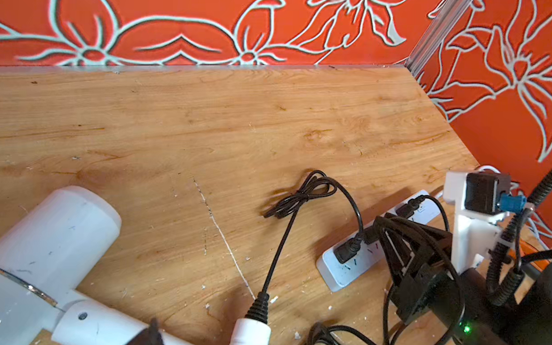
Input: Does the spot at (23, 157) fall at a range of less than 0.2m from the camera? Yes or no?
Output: No.
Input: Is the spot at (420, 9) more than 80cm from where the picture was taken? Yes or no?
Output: No.
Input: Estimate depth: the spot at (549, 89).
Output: 0.527m.
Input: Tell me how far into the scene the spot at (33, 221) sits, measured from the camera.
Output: 0.265m.
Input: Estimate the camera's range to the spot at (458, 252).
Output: 0.253m.
